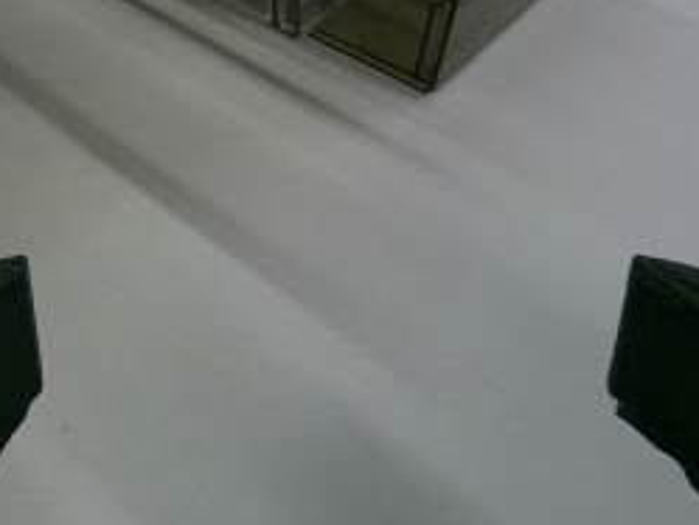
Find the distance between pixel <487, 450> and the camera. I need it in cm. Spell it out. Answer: fifteen centimetres
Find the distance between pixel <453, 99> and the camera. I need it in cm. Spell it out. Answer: twenty-three centimetres
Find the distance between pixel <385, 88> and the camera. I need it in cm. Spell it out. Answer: twenty-three centimetres
